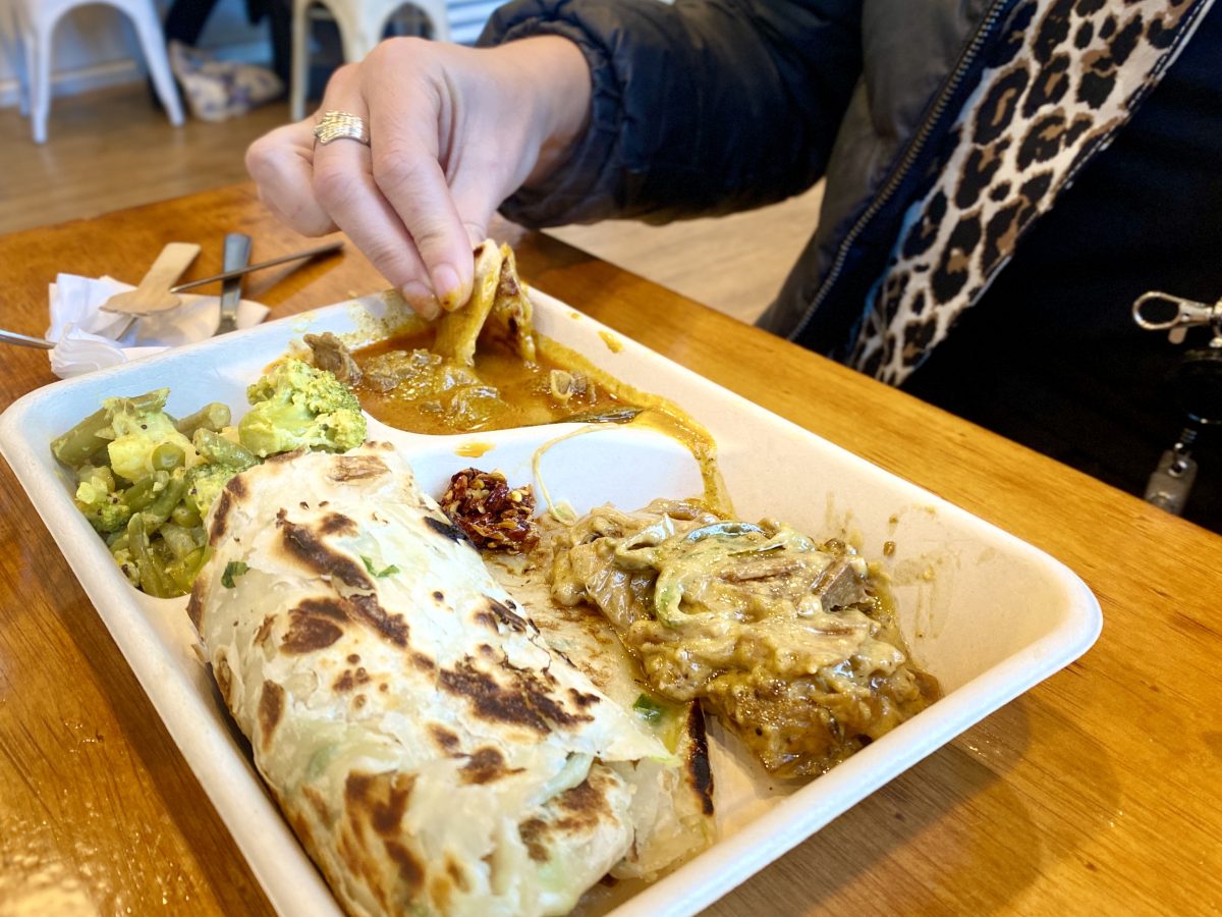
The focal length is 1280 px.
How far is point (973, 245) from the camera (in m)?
0.528
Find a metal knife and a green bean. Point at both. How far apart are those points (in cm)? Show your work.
Metal knife: at (232, 283), depth ≈ 54.1 cm
Green bean: at (93, 427), depth ≈ 39.4 cm
Offset in the image plane ≈ 6.4 cm
Depth offset = 54.1 − 39.4 = 14.7 cm
Total distance = √(offset in the image plane² + depth offset²) = √(6.4² + 14.7²) = 16.0 cm
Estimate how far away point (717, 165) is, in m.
0.619
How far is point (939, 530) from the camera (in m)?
0.369
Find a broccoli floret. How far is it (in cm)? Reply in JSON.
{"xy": [300, 412], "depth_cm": 41.1}
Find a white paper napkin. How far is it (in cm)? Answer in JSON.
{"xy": [136, 340], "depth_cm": 50.9}
